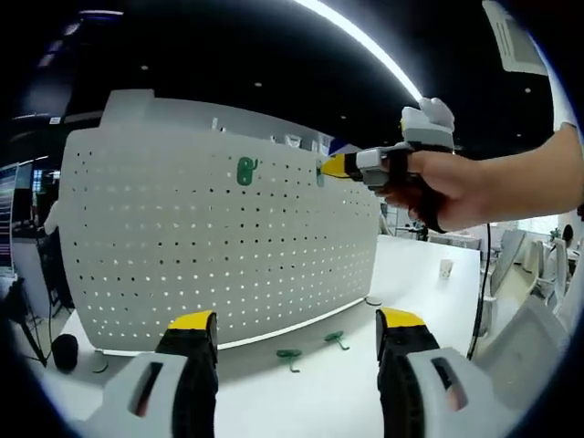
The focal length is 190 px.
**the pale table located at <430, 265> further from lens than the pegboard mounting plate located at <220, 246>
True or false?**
true

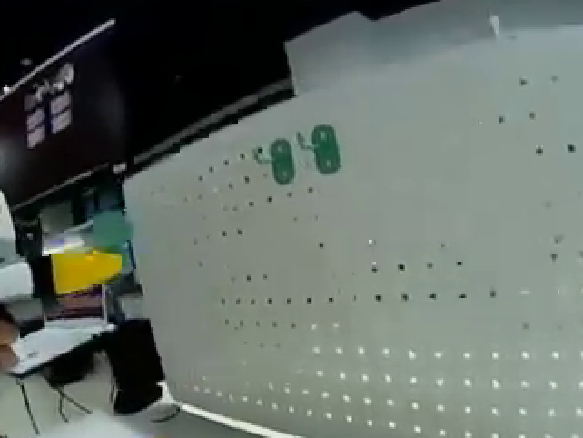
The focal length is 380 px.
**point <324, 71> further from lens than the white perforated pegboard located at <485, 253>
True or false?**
true

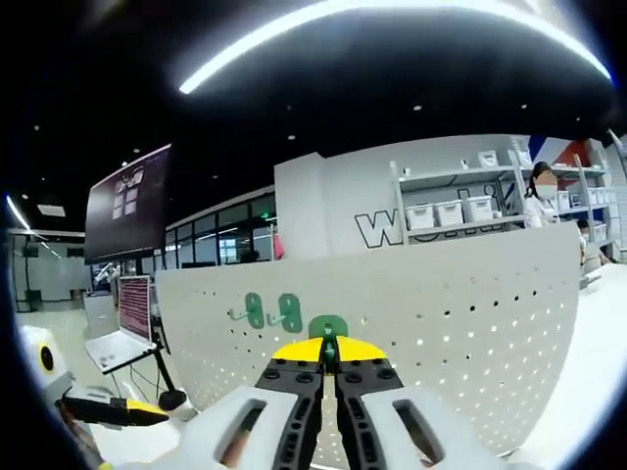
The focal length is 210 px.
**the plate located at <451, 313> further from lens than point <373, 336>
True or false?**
false

